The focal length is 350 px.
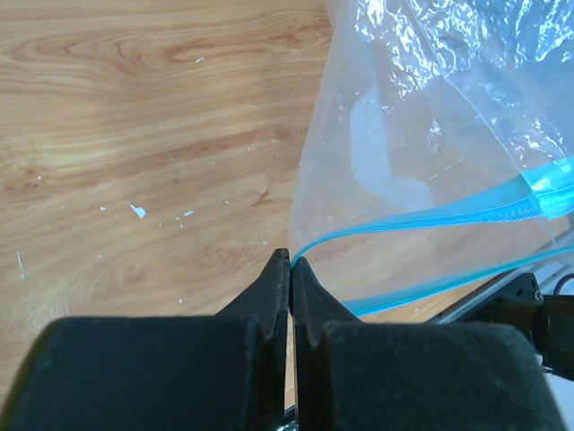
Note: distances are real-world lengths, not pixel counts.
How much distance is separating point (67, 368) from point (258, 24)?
1.327ft

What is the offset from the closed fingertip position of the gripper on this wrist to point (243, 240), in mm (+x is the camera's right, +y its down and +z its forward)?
(-46, 2, 189)

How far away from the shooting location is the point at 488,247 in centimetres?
48.4

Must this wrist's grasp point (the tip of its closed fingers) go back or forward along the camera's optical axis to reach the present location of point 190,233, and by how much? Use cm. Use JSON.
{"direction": "forward", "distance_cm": 16.9}

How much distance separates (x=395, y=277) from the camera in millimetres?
411

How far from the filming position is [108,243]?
0.950ft

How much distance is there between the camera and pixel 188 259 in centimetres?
31.5

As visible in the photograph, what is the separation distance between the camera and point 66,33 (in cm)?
29.3

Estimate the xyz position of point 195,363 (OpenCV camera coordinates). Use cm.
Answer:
(-0.9, 1.3, 3.2)

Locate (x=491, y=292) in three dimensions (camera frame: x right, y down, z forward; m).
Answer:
(0.272, 0.100, 0.473)

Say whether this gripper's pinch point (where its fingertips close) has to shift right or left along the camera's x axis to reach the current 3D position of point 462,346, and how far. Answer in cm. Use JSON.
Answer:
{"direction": "right", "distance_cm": 1.7}

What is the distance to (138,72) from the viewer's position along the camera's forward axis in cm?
31.4

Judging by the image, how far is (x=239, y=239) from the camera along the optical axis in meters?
0.34

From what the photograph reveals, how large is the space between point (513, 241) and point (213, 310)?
0.44 metres

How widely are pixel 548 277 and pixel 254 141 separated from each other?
502mm

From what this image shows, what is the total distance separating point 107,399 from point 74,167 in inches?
12.11

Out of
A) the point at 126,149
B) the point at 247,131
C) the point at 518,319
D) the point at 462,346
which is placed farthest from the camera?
the point at 518,319

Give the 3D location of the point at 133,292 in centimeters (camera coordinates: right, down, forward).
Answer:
(-13.4, 6.2, 29.3)

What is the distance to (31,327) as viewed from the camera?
0.26m

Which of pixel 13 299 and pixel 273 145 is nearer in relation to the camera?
pixel 13 299

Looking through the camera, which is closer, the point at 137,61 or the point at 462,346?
the point at 462,346

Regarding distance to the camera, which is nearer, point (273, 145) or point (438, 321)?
point (273, 145)

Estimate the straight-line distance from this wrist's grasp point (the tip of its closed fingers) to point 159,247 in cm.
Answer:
19.5

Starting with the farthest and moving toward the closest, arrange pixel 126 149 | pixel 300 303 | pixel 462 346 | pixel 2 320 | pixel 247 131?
pixel 247 131
pixel 126 149
pixel 2 320
pixel 300 303
pixel 462 346

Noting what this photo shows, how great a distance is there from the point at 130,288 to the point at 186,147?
13.4 cm

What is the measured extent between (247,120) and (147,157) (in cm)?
10.4

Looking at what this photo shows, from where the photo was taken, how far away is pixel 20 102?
0.27 metres
